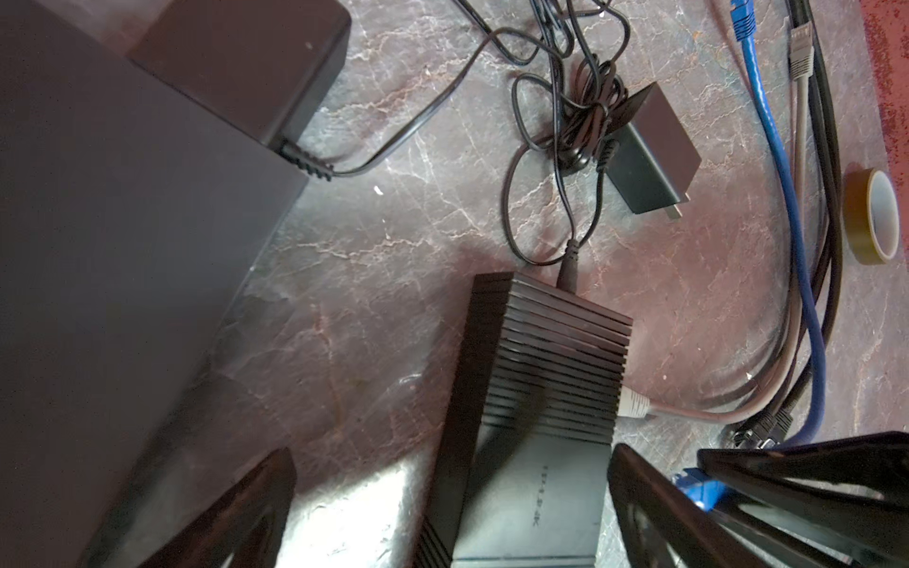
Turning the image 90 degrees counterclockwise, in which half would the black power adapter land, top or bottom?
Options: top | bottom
top
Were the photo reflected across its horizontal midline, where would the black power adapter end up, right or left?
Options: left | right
right
